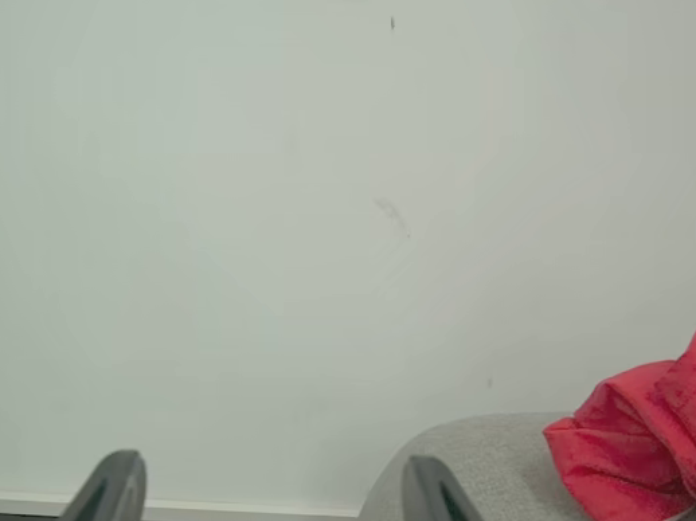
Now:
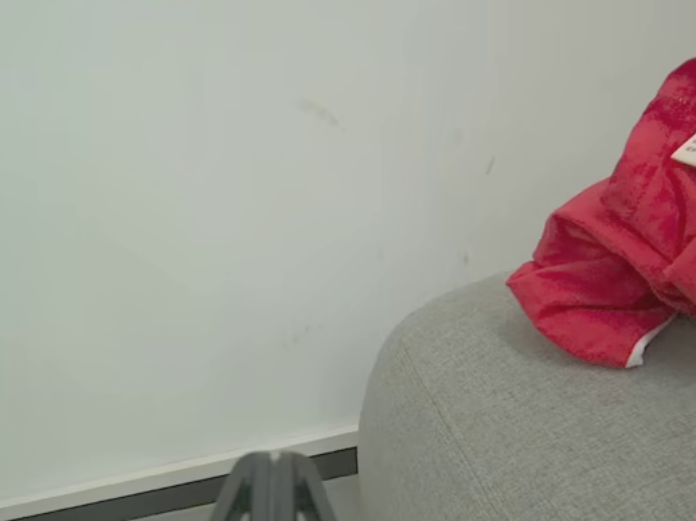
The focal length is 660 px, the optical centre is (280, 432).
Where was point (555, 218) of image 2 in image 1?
[605, 386]
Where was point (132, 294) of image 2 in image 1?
[168, 330]
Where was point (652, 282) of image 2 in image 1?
[686, 474]
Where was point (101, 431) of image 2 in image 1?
[97, 450]
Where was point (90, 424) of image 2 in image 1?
[88, 441]
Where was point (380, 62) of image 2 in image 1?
[462, 186]
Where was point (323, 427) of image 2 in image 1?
[316, 505]
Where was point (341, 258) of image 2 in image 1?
[376, 351]
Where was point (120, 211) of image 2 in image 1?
[181, 251]
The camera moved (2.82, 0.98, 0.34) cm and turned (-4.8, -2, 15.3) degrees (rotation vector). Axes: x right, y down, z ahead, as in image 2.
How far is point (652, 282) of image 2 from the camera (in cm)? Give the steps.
In image 1: (686, 474)
Lens distortion: small
Without the rotation = (686, 474) rotated by (4.8, 2, -15.3) degrees = (710, 305)
Parallax in x = 710 - 652 = 58 px
Pixels from centre = 710 - 280 = 430 px
Depth = (focal length * move right - pixels from centre * move ahead) / parallax = (660 * 2.82 - 430 * 0.34) / 58 = (1861.2 - 146.2) / 58 = 1715 / 58 = 29.6 cm
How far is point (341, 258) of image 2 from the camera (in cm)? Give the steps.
In image 1: (376, 351)
Lens distortion: small
Without the rotation = (376, 351) rotated by (4.8, 2, -15.3) degrees = (368, 268)
Parallax in x = 368 - 341 = 27 px
Pixels from centre = 368 - 280 = 88 px
Depth = (focal length * move right - pixels from centre * move ahead) / parallax = (660 * 2.82 - 88 * 0.34) / 27 = (1861.2 - 29.92) / 27 = 1831.28 / 27 = 67.8 cm
